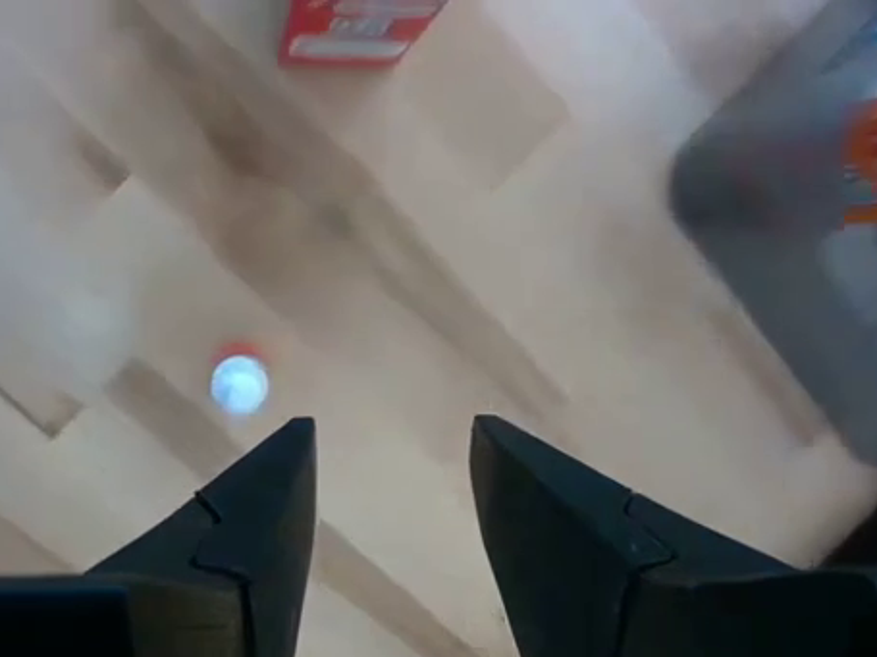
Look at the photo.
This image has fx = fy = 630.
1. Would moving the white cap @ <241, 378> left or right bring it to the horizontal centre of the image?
Right.
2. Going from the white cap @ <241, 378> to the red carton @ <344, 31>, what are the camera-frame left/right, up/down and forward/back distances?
3.1cm right / 10.3cm up / 0.6cm back.
